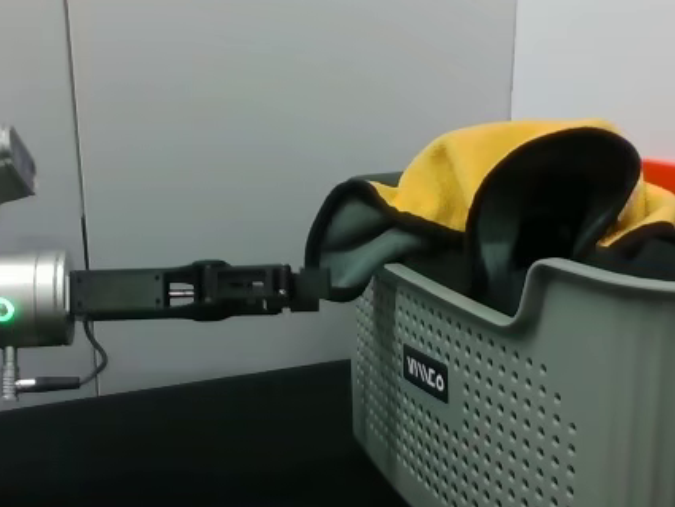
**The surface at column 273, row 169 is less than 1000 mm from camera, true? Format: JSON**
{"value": true}

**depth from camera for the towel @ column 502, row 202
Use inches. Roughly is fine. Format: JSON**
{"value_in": 20}

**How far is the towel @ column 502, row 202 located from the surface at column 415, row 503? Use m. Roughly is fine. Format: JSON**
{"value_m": 0.20}

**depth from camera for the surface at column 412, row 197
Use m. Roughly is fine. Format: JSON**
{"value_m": 0.57}

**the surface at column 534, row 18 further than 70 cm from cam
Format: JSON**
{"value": true}

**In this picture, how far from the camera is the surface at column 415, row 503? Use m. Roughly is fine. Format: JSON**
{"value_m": 0.58}

